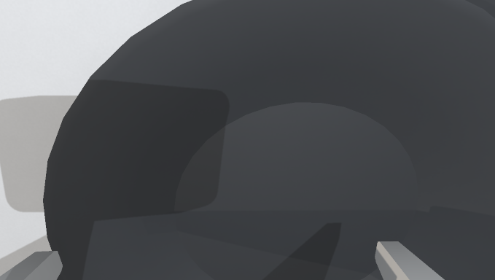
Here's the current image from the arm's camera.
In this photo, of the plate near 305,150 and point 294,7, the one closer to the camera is point 294,7.
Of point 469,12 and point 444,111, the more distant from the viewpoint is point 444,111.
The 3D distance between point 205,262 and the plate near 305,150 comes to 68 millimetres.
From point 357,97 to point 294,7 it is 40 millimetres.
